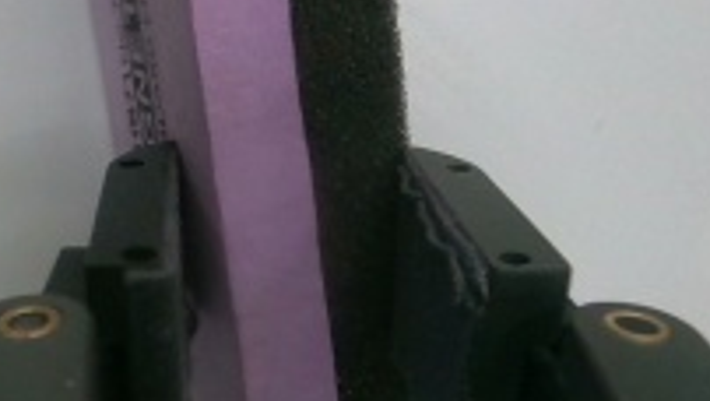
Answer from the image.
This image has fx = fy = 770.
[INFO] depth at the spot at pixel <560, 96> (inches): 7.4
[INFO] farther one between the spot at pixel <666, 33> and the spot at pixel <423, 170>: spot at pixel <666, 33>
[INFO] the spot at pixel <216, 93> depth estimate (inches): 3.7
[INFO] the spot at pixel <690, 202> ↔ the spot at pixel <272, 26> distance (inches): 6.0
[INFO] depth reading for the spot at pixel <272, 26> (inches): 3.8
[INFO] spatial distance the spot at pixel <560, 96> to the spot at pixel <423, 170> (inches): 3.7
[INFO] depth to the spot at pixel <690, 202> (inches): 8.4
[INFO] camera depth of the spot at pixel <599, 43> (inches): 7.5
